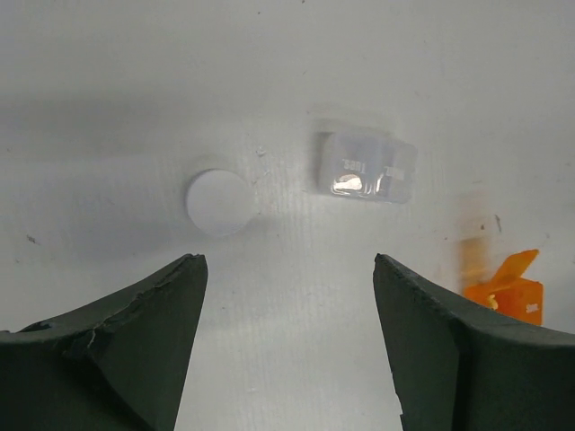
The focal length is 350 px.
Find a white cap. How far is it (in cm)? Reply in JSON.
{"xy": [217, 202], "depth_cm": 21.5}
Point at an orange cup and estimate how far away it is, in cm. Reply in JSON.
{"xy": [508, 289], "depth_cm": 26.4}
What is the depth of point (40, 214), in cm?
18.9
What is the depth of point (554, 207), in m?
0.296
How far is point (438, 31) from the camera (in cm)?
24.4
